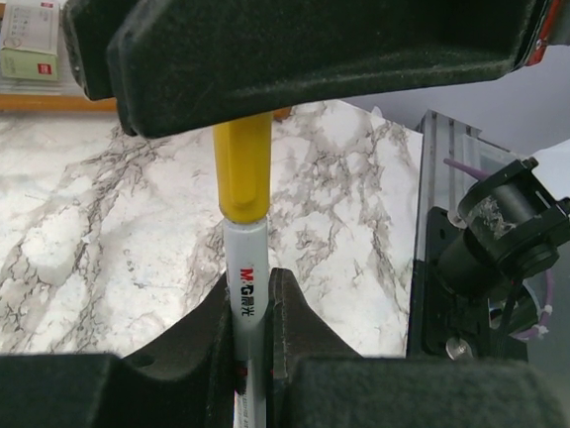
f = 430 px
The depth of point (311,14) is 6.8 cm.
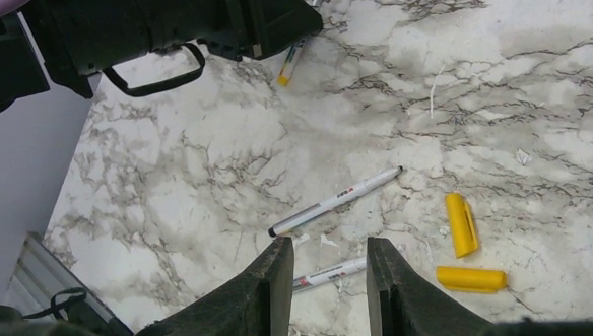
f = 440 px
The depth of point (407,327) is 7.3 cm.
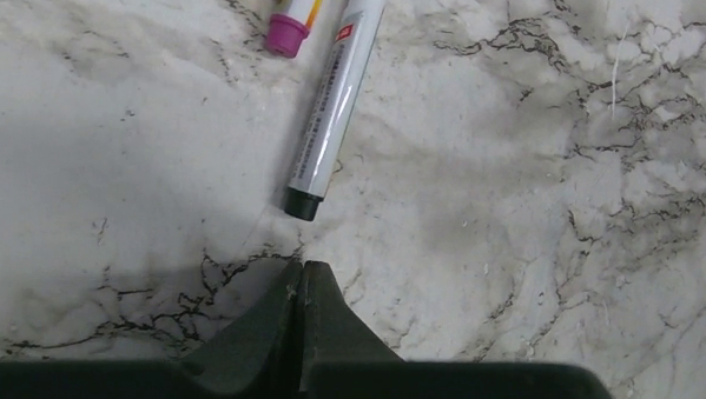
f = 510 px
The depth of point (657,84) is 24.0 cm.
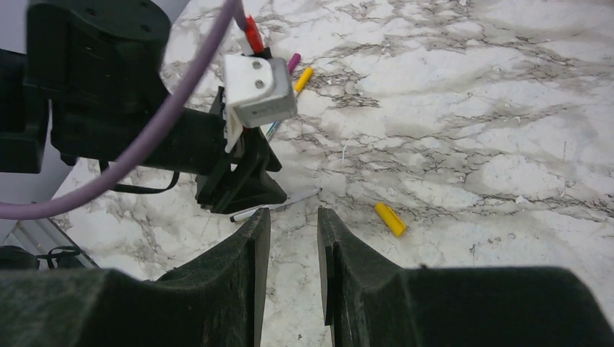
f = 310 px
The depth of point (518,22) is 37.2 cm.
